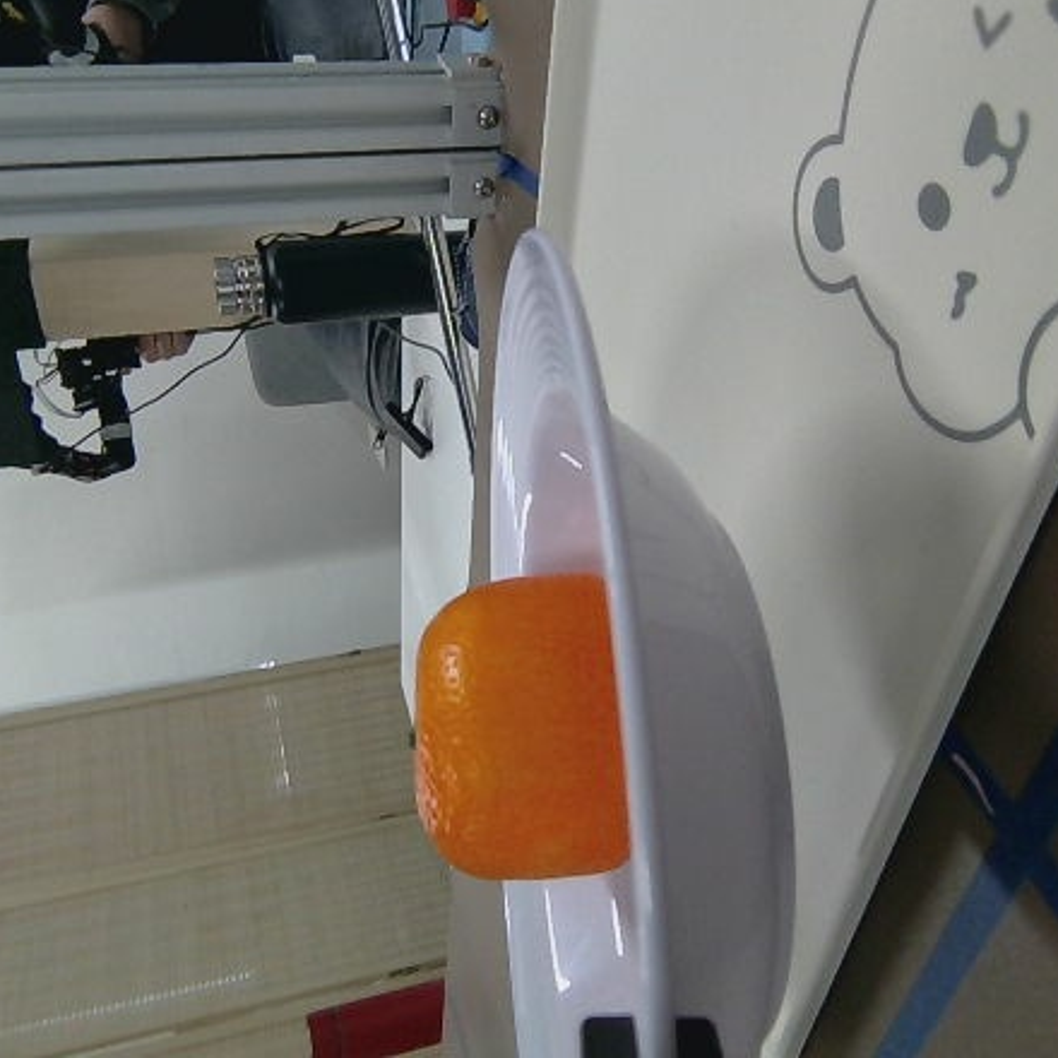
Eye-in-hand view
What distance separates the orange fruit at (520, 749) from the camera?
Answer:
0.188 meters
